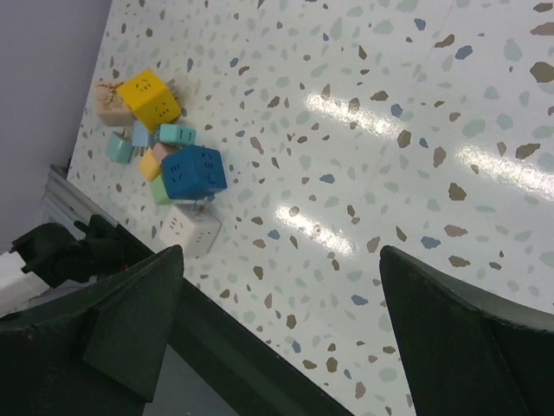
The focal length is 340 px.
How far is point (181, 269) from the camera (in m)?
0.145
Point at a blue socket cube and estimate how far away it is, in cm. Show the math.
Location: (193, 175)
Edges: (162, 179), (222, 166)
Size in pixels = sqrt((222 - 162)^2 + (179 - 166)^2) = 61 px
Real size ≈ 8.4 cm
Depth = focal length * real size / size in pixels = 340 * 8.4 / 61 = 46.8 cm
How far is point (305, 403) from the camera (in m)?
0.421
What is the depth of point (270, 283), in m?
0.452
